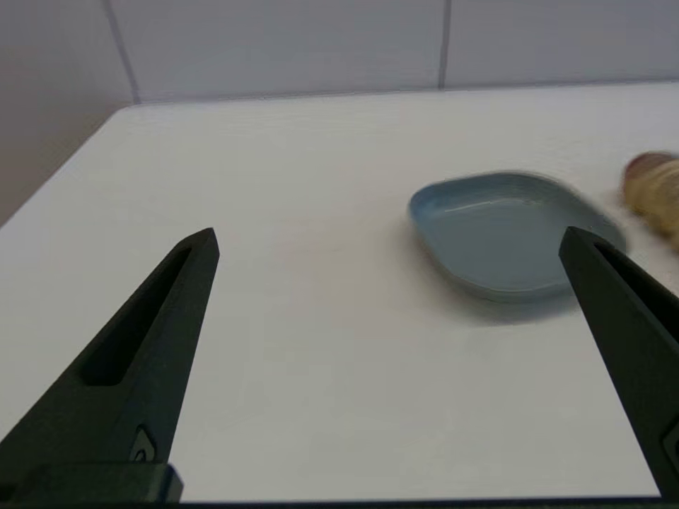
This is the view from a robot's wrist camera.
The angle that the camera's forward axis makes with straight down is 52°.
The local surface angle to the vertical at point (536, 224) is 88°.
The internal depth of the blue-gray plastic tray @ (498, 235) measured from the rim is 1.8 cm.
